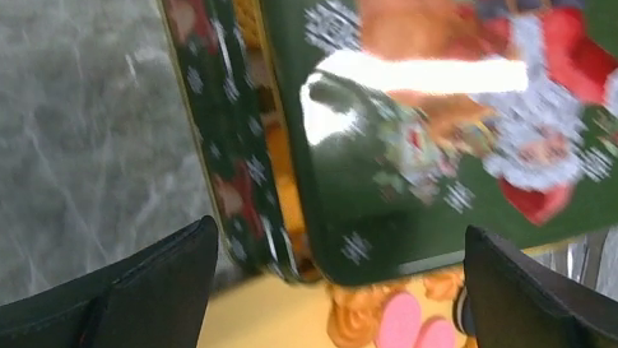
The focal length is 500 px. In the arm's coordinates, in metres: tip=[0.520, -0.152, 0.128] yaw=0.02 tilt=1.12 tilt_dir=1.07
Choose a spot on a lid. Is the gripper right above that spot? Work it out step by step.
Lid: at (501, 58)
Where the gripper would land: (171, 215)
Gap right in the image ~ 0.052 m
Gap up in the image ~ 0.059 m
Image right, in the arm's axes = (cos(yaw), sin(yaw)) = (cos(0.02), sin(0.02)) = (1.000, 0.020)
Image up, in the arm's axes = (-sin(yaw), cos(yaw)) = (-0.020, 1.000)
Move = gap right * image right + gap up * image up = 0.052 * (1.000, 0.020) + 0.059 * (-0.020, 1.000) = (0.051, 0.060) m
New position = tip + move = (0.520, -0.152) + (0.051, 0.060) = (0.571, -0.092) m
Length of the move = sqrt(0.051**2 + 0.060**2) = 0.079 m
Lined up (within 0.02 m)? 0.079 >= 0.02, so no
